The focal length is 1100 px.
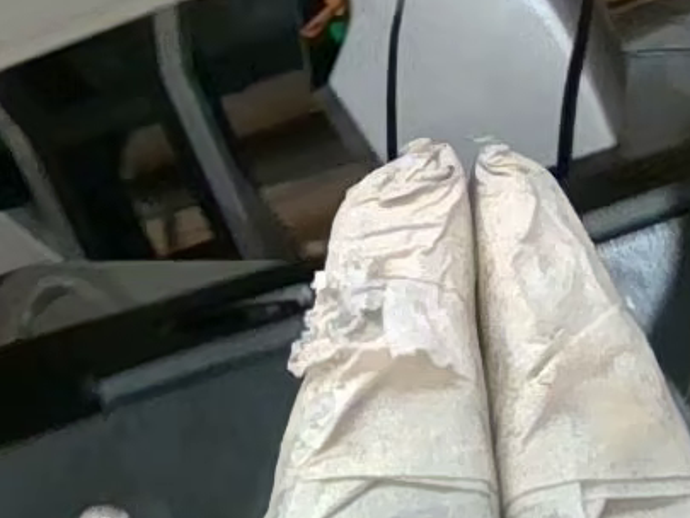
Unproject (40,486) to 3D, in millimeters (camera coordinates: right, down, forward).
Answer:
(-65, 48, 235)

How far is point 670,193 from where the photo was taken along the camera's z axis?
7.52 inches

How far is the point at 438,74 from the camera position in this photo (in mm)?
672

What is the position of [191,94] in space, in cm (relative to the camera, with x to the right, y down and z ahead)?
(-8.7, -9.4, 63.0)

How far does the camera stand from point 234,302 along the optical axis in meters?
0.228

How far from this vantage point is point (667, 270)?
19.4cm

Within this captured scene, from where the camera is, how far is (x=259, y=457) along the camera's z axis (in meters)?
0.225

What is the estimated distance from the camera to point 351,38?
2.187ft

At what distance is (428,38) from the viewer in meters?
0.659

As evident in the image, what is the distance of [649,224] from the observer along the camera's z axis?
0.191 m

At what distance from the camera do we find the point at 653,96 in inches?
35.57

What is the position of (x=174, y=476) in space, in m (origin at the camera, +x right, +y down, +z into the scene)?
(-0.035, 0.045, 0.230)
